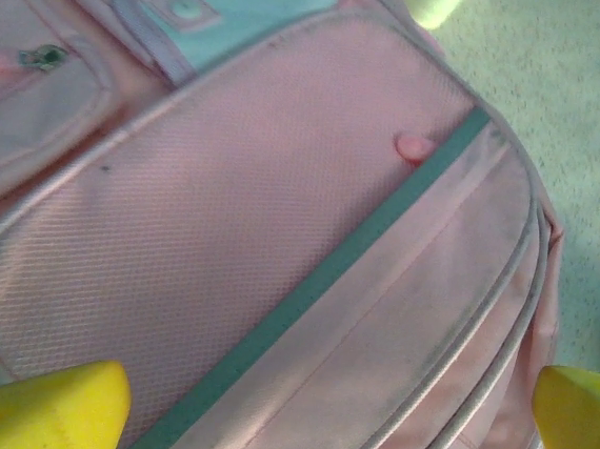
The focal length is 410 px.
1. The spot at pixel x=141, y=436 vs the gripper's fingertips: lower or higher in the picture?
lower
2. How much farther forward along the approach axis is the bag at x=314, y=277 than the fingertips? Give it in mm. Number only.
62
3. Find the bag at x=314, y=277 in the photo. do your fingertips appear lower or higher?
lower
